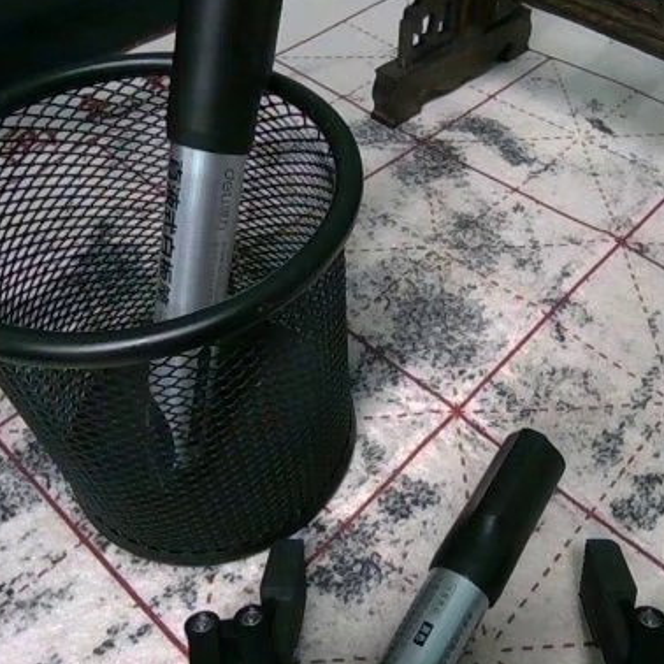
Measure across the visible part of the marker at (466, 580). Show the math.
Physical size ≈ 1.8 cm
Opposite edges: (432, 563), (498, 597)
Size in pixels = sqrt((498 - 432)^2 + (597 - 563)^2) = 74 px
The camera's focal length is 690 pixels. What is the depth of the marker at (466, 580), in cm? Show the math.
Depth = focal length * physical size / size in pixels = 690 * 1.8 / 74 = 16.8 cm
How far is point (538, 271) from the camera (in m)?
0.25
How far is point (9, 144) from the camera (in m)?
0.16
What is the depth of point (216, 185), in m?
0.14
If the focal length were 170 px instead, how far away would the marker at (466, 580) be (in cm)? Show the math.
Depth = focal length * physical size / size in pixels = 170 * 1.8 / 74 = 4.1 cm
